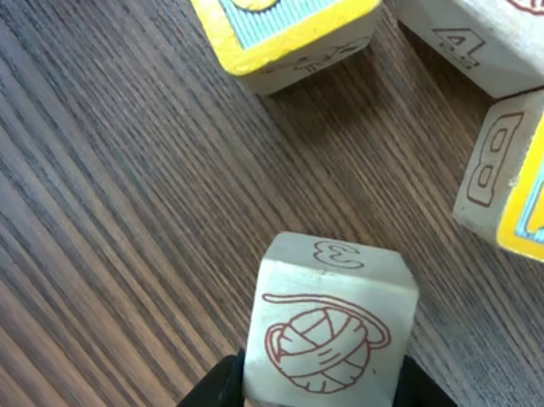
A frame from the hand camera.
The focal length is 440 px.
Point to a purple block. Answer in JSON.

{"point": null}

